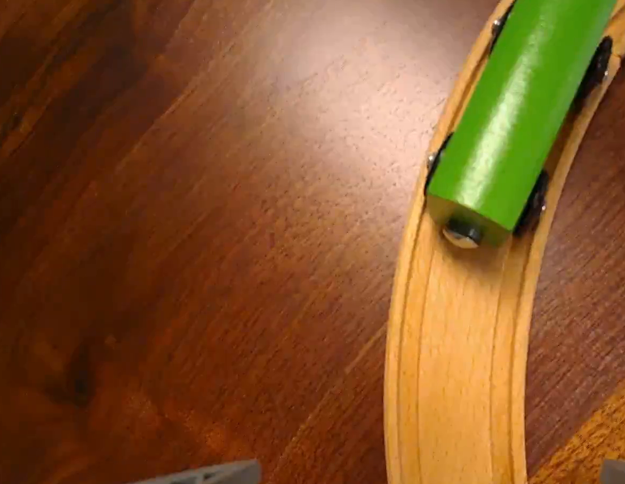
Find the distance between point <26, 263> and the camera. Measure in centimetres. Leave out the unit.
19.1

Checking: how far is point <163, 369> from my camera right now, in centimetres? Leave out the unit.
17.2

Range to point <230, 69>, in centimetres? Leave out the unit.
18.1

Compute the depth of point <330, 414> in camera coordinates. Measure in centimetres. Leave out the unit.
15.6

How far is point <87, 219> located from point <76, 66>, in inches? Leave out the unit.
2.2

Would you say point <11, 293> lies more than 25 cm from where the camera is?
Nope

